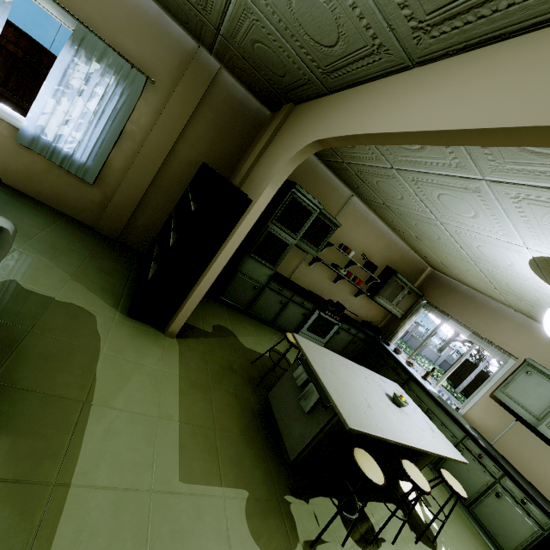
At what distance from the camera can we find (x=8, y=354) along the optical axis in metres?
1.74

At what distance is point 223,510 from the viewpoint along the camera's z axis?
5.79 feet

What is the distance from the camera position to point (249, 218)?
8.67ft

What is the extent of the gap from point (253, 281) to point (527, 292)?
12.2 ft

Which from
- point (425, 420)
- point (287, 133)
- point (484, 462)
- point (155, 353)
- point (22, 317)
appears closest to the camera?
point (22, 317)

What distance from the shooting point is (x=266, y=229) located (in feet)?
13.8

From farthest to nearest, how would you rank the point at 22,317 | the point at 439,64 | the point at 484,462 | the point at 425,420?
the point at 484,462 → the point at 425,420 → the point at 22,317 → the point at 439,64

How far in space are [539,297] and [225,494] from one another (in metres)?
4.11

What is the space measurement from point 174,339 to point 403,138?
2.70 metres

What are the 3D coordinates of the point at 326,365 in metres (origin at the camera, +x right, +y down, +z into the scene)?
(0.51, 0.91, 2.75)

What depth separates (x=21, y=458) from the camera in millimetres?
1367

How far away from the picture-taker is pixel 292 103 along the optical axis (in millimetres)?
3111

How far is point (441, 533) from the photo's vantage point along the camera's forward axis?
3031 millimetres

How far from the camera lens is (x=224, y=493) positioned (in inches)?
73.5

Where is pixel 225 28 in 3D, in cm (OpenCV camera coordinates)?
(-47, -233, 260)

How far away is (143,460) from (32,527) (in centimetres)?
58

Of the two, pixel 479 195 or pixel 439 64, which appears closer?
pixel 439 64

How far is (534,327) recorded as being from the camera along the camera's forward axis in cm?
448

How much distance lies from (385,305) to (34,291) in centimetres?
581

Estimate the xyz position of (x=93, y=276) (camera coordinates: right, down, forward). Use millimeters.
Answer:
(-1975, 14, 2988)

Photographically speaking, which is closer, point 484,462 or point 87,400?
point 87,400

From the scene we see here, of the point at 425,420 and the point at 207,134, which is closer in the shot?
the point at 425,420

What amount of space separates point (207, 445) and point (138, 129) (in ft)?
12.5
